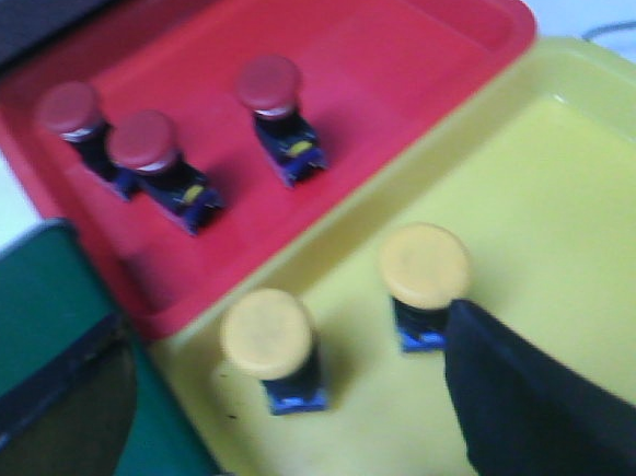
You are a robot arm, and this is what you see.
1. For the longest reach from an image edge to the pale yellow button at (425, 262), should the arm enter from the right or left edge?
Left.
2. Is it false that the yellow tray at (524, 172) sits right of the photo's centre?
No.
